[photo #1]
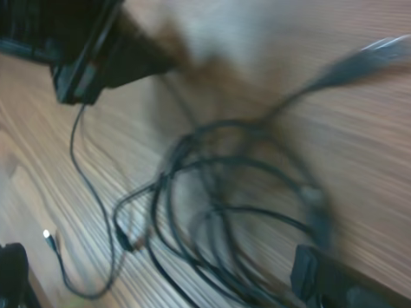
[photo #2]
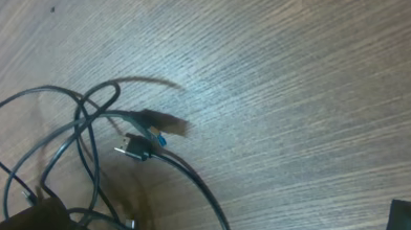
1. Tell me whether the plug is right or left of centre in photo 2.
left
